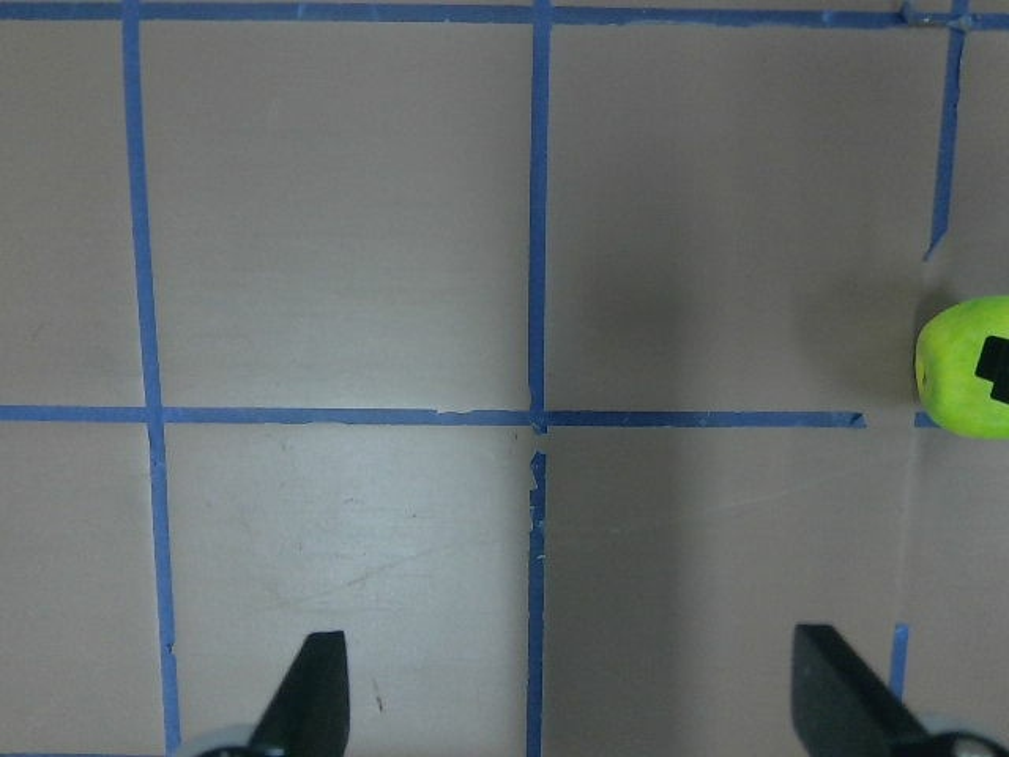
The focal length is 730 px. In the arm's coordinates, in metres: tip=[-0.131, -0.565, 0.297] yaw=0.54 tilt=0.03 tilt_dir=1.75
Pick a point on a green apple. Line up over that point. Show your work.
Green apple: at (962, 385)
Spot straight below the gripper: (528, 430)
Gap right in the image ≈ 0.237 m
Gap up in the image ≈ 0.028 m
Image right, in the arm's axes = (cos(yaw), sin(yaw)) = (cos(0.54), sin(0.54)) = (0.858, 0.514)
Image up, in the arm's axes = (-sin(yaw), cos(yaw)) = (-0.514, 0.858)
Move = gap right × image right + gap up × image up = 0.237 × (0.858, 0.514) + 0.028 × (-0.514, 0.858) = (0.189, 0.146) m
Goal = tip + move = (-0.131, -0.565) + (0.189, 0.146) = (0.058, -0.419) m
Length of the move = √(0.189² + 0.146²) = 0.239 m
Lined up before the move (within 0.02 m)? 0.239 ≥ 0.02, so no
